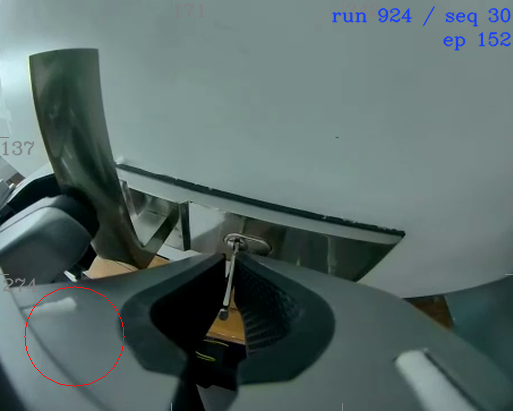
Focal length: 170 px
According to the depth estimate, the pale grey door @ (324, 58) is 6.5 cm from the camera.
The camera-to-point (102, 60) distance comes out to 6.4 cm.
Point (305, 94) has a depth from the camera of 7.8 cm.
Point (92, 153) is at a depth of 4.6 cm.
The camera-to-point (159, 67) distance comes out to 7.2 cm.
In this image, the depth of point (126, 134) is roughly 10.2 cm.
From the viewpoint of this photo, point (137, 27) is 5.3 cm away.
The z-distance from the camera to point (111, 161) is 5.9 cm.
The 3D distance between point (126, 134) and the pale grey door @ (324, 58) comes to 14.4 cm.
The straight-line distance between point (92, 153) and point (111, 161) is 1.2 cm.
